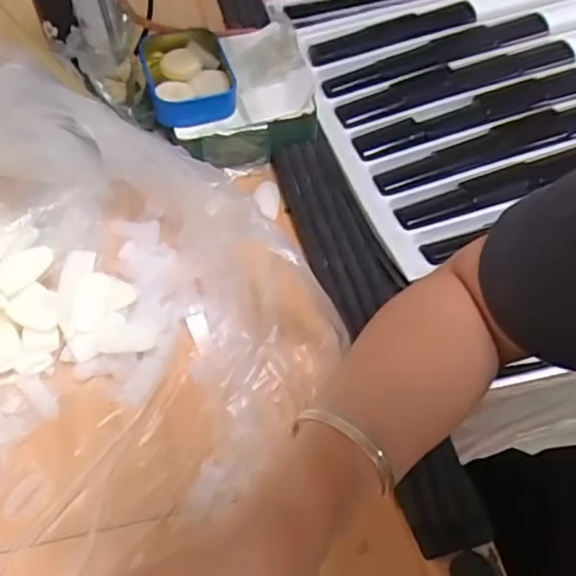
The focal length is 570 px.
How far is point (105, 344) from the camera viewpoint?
0.38m

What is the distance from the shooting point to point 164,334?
1.281ft

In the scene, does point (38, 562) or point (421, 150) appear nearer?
point (38, 562)

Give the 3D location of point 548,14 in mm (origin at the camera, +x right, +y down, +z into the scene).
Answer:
(270, -283, 671)

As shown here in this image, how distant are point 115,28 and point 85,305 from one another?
8.55 inches

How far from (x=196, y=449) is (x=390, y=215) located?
0.872 ft

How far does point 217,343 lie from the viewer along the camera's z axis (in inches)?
15.49

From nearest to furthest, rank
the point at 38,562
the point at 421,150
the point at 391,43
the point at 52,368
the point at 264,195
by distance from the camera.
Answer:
1. the point at 38,562
2. the point at 52,368
3. the point at 264,195
4. the point at 421,150
5. the point at 391,43

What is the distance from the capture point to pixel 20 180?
1.290ft

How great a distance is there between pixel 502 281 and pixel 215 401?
0.18 metres

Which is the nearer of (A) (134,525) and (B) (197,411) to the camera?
(A) (134,525)

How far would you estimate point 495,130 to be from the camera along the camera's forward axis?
56.4 centimetres

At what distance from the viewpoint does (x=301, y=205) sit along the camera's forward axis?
1.523 ft

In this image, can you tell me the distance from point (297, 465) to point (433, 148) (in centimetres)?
38.5

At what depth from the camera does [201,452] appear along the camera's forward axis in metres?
0.34

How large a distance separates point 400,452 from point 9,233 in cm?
30.6

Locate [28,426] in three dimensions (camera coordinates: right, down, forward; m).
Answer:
(-0.173, 0.092, 0.355)

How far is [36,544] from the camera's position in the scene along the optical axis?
316mm

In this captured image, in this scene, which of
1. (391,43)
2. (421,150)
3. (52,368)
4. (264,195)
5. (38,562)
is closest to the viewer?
(38,562)

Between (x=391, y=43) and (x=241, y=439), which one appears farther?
(x=391, y=43)

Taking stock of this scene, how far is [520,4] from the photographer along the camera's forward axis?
67.8 centimetres

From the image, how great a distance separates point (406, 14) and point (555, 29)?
152mm

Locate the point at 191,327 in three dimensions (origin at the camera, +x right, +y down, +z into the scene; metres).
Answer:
(-0.070, 0.029, 0.403)
